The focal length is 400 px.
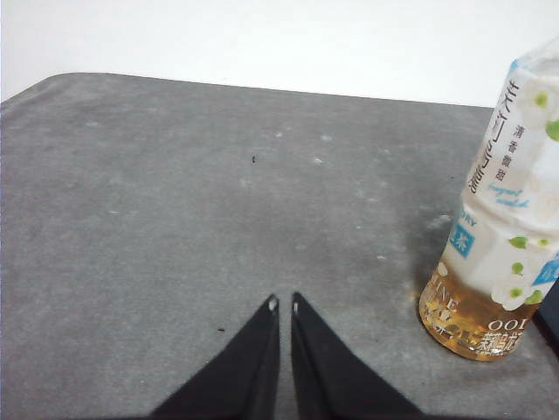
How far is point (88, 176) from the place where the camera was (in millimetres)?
398

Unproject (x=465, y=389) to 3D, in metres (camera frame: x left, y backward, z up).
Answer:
(-0.106, -0.235, -0.105)

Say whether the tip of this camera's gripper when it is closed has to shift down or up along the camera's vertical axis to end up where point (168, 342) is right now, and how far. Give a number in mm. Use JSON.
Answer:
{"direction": "down", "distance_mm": 51}

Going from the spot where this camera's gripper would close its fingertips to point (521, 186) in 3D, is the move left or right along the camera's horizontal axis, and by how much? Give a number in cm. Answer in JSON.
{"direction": "right", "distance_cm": 11.2}

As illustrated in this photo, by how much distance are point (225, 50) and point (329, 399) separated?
0.658 m

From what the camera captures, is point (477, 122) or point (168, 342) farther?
point (477, 122)

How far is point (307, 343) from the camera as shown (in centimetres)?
9.0

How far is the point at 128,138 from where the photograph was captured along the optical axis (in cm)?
47.7

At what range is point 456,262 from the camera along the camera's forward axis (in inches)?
9.23

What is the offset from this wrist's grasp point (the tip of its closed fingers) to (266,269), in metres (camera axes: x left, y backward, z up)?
(0.016, -0.184, -0.016)

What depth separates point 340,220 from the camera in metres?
0.371

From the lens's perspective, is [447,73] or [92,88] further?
[447,73]

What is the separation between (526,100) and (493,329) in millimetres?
131

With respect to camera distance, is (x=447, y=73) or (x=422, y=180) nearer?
(x=422, y=180)

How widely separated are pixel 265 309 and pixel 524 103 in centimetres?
15.6

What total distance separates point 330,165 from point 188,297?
0.251 meters

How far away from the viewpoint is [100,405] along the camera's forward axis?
20.9 cm

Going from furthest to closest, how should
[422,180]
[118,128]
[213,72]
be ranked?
[213,72] > [118,128] > [422,180]

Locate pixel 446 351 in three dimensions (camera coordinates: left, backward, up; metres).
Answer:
(-0.103, -0.257, -0.091)

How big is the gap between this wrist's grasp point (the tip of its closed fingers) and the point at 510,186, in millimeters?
136

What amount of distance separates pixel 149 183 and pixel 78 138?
13.9 centimetres

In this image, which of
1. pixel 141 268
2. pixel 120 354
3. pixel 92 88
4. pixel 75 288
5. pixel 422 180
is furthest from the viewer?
pixel 92 88

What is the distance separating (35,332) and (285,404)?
0.157 meters

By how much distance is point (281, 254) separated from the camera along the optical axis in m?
0.324

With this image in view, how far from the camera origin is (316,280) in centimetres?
30.2

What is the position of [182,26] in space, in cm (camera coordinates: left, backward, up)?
(16.4, -62.8, 29.0)

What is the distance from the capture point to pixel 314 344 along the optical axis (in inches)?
3.49
